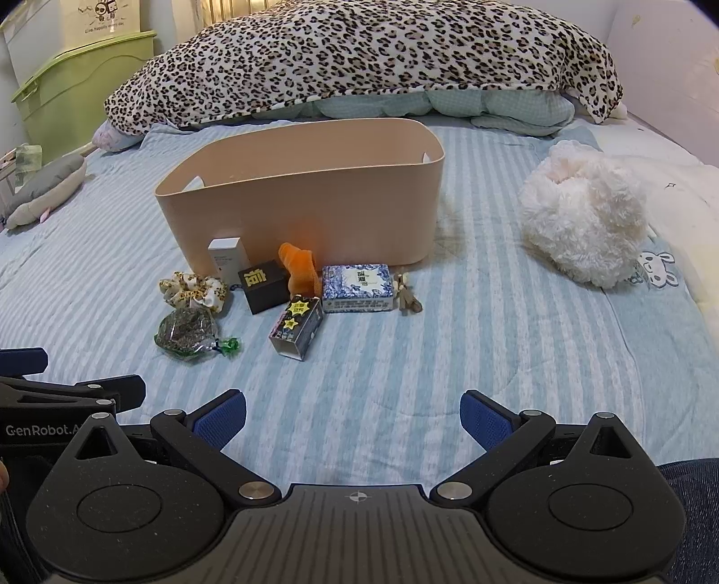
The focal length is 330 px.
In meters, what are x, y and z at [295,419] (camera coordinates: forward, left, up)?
(0.247, 0.048, -0.079)

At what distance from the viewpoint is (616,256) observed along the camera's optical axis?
28.0 centimetres

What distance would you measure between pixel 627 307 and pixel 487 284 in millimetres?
181

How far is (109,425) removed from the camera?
0.070 metres

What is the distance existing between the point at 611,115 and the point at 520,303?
79.6 cm

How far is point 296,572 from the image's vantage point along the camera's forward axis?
3.8 centimetres

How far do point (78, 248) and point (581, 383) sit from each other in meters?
0.747

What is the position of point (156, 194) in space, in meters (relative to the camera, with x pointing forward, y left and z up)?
(0.285, 0.206, 0.125)

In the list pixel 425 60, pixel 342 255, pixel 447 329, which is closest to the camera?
pixel 447 329

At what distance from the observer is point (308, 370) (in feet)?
0.898

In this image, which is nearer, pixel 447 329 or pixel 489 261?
pixel 447 329

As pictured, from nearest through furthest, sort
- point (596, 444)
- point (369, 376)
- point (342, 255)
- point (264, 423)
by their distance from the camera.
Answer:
point (596, 444), point (264, 423), point (369, 376), point (342, 255)

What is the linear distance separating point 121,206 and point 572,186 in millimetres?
752

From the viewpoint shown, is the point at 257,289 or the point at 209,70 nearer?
the point at 257,289

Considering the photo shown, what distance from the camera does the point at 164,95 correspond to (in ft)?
2.423

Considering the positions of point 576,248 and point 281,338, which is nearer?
point 281,338

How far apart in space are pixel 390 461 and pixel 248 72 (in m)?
0.947

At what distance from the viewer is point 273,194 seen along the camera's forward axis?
276mm

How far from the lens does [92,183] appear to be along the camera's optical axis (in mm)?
656

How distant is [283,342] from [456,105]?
79.1cm

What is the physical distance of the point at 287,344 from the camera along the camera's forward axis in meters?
0.268

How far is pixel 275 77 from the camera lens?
2.287ft

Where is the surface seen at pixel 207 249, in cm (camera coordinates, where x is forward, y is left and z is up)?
(32.2, 15.6, 7.0)
